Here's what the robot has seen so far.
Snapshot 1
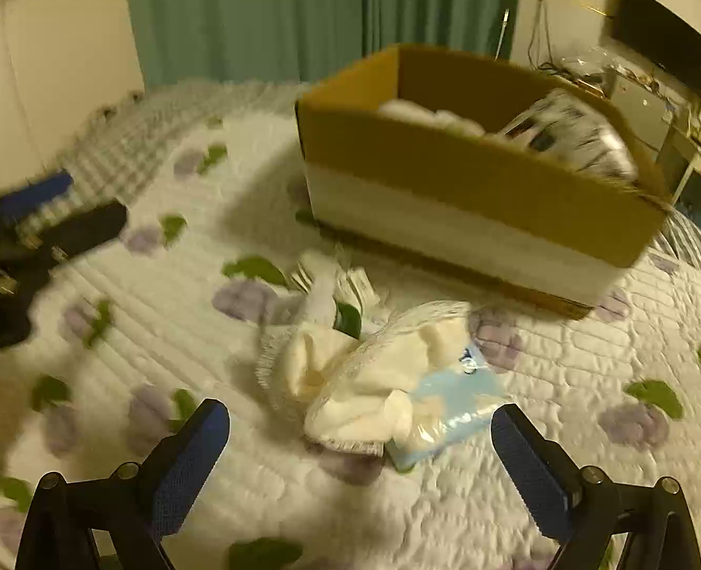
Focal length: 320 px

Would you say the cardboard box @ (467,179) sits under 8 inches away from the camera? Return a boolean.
true

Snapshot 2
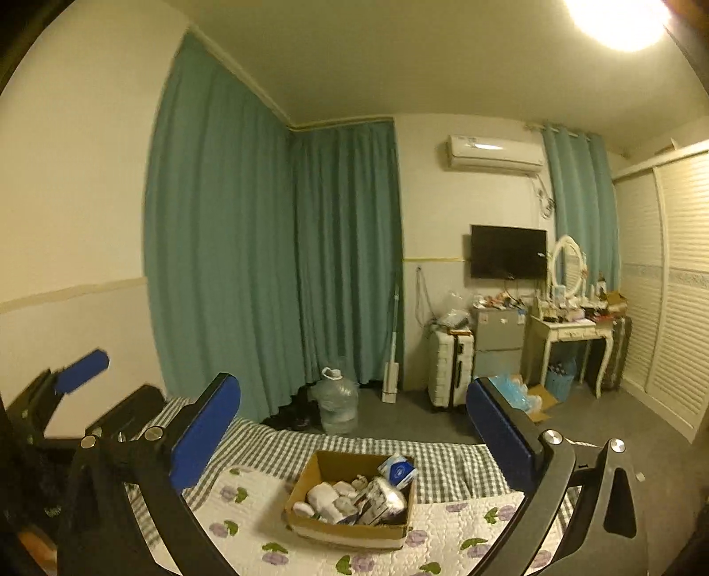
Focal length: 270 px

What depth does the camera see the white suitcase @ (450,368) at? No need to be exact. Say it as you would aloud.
seventy-eight inches

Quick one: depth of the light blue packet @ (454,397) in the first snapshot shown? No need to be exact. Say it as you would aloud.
seven inches

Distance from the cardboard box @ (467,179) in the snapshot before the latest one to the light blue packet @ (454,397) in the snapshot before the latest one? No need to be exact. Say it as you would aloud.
five inches

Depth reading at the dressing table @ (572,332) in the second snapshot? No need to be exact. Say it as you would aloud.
sixty-seven inches

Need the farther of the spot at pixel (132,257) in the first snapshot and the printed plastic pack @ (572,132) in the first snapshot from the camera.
the spot at pixel (132,257) in the first snapshot

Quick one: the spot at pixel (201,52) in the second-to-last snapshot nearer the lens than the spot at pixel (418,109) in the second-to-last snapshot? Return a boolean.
false

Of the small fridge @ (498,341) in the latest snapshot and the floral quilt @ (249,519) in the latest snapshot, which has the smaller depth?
the floral quilt

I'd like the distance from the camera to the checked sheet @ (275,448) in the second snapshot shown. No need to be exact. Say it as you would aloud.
twenty-seven inches

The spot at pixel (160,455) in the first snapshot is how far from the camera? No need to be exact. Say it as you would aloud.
three inches

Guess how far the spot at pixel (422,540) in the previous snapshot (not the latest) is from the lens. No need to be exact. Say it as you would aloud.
five inches

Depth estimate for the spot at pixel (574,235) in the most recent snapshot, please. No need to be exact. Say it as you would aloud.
seventy-seven inches

